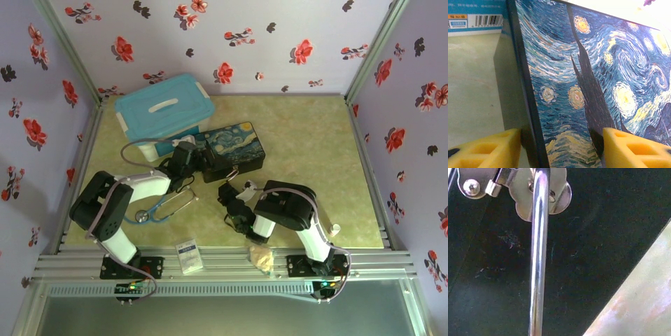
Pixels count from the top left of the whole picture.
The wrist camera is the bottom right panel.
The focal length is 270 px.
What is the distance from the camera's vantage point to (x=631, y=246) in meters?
0.12

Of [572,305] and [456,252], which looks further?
[572,305]

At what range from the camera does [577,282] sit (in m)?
0.12

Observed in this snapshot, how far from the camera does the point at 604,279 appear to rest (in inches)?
4.80

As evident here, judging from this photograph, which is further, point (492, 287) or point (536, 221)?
point (492, 287)

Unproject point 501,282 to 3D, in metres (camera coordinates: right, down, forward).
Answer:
(-0.025, 0.013, 0.113)

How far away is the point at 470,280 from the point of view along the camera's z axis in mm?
109

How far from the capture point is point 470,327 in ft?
0.40

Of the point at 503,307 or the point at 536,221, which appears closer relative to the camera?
the point at 536,221

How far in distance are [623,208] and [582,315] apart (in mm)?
53

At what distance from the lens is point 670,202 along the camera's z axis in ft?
0.36

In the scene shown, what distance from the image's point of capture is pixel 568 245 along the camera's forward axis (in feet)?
0.36

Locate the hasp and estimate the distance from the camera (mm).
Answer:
(511, 177), 87 mm

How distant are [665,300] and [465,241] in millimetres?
78

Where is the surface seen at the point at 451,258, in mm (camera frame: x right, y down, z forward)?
(-42, 2, 101)

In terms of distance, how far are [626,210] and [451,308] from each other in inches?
3.35

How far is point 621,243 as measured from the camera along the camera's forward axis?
115 mm
